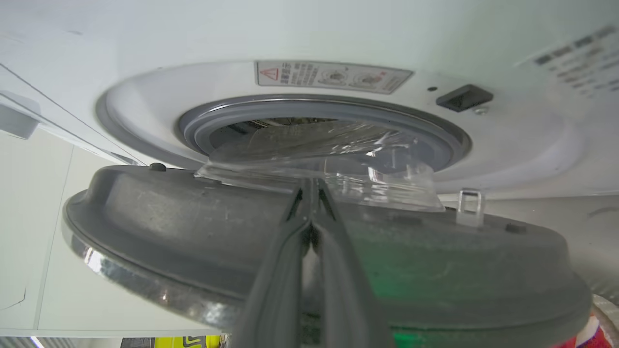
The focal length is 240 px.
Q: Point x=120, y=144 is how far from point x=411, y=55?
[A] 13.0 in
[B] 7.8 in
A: A
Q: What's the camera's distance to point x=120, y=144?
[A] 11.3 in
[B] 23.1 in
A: A
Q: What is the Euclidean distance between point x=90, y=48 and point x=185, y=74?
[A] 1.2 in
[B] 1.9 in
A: B
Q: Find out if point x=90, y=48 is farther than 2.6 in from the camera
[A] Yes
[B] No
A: A
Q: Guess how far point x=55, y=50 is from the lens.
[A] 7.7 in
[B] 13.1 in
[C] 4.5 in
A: C
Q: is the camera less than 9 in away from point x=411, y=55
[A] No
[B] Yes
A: B
